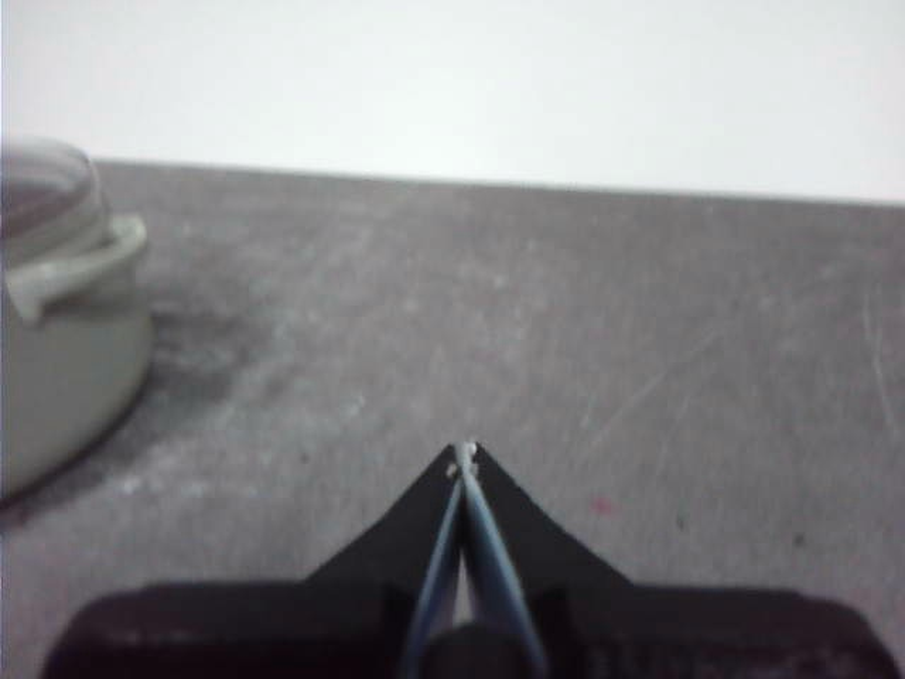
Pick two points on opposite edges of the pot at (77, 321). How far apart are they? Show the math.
True size ≈ 17.4 cm
Opposite edges: (75, 150), (75, 453)
Size in pixels = 453 − 150 = 303 px
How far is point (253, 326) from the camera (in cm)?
47.5
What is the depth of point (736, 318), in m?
0.48
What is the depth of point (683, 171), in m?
0.73
